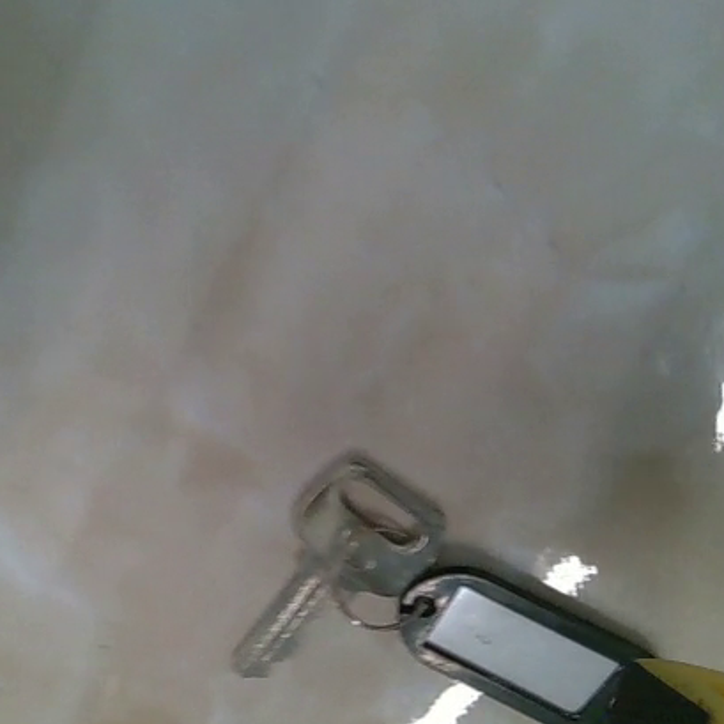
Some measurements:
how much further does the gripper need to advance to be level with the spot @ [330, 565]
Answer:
3.6cm
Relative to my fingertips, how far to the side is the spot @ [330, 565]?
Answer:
right 1.0cm
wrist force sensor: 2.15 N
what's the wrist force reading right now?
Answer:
The wrist force sensor reads 2.15 N.
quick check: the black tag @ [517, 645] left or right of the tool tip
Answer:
right
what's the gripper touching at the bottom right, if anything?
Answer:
the dark key tag
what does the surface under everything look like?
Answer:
shiny, marble-patterned, beige-grey
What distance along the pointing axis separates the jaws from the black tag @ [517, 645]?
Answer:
2.5cm
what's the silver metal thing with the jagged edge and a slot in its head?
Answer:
a key
